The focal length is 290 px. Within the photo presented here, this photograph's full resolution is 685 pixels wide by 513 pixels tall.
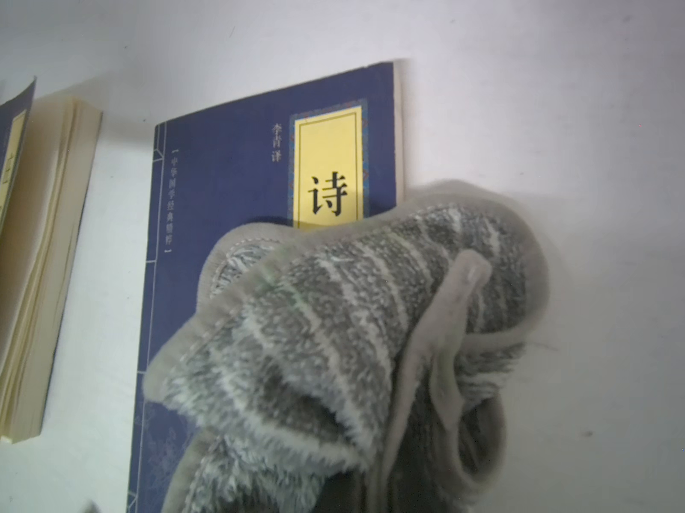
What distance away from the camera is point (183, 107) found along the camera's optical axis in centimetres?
17.0

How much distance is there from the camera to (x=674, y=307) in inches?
2.94

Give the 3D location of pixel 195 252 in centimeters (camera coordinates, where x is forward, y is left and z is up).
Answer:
(15.0, 7.2, 0.2)

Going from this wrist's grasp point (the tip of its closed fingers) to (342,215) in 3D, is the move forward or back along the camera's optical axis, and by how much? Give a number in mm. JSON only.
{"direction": "forward", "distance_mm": 22}

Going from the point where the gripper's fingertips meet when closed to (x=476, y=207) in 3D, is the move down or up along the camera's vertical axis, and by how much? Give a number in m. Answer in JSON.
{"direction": "up", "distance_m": 0.067}

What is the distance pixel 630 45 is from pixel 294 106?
0.410ft

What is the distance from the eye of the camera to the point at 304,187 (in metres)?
0.126

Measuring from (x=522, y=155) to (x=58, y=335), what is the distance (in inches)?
10.24

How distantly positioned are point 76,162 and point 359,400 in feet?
0.753

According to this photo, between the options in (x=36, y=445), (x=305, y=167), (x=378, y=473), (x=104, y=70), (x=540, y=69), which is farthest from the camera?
(x=104, y=70)

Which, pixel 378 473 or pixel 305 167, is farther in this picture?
pixel 305 167

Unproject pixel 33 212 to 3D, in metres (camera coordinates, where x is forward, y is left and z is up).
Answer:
(0.183, 0.178, 0.024)

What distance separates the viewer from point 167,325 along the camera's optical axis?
5.99 inches

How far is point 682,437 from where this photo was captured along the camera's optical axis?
7.3cm

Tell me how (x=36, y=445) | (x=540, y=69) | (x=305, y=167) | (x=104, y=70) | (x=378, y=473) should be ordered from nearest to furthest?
(x=378, y=473) → (x=540, y=69) → (x=305, y=167) → (x=36, y=445) → (x=104, y=70)

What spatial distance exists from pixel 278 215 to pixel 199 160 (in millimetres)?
60

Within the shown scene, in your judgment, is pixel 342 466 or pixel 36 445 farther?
pixel 36 445

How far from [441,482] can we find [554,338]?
0.055 m

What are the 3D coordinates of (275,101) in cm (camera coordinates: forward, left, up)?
(13.9, 3.1, 6.8)

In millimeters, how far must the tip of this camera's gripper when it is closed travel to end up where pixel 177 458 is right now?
101

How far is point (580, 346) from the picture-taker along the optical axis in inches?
3.28

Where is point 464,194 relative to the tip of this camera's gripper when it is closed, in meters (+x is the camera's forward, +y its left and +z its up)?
(0.004, -0.034, 0.071)

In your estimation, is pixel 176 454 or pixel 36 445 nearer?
pixel 176 454

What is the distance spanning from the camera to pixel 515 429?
3.54 inches

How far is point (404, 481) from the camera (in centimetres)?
6.2

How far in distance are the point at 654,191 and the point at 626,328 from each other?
0.040 metres

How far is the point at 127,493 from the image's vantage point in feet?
0.492
